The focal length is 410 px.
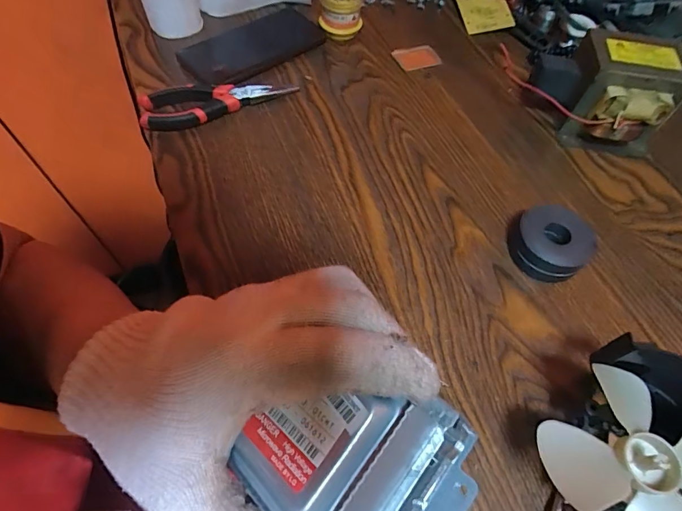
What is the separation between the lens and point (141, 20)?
1.723ft

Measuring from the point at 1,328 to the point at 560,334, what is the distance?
15.44 inches

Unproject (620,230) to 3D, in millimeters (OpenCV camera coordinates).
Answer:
(248, -22, 365)

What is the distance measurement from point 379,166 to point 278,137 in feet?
0.357

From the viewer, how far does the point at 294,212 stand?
367 millimetres

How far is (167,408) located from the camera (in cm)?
16.1

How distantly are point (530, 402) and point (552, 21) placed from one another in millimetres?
435

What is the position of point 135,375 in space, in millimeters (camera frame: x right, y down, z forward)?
(-89, 52, 177)

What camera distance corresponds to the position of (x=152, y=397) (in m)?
0.164

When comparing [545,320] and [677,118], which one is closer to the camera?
[545,320]

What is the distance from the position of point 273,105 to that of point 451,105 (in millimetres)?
191

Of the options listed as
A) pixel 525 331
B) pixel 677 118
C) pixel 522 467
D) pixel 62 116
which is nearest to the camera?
pixel 522 467

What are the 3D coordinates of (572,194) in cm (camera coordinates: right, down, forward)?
(21.9, -5.7, 38.8)

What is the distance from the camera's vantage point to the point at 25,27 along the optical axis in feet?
1.837

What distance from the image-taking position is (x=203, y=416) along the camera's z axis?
0.523 feet

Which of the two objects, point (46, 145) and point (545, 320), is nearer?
point (545, 320)

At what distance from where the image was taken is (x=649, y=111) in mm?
364

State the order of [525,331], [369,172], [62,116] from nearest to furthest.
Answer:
[525,331]
[369,172]
[62,116]

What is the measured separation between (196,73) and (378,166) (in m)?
0.257

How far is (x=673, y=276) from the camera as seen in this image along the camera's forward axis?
346 mm

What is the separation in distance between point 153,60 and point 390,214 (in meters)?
0.361

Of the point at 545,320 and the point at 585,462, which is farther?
the point at 545,320

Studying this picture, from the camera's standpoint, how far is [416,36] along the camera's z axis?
48.0 cm
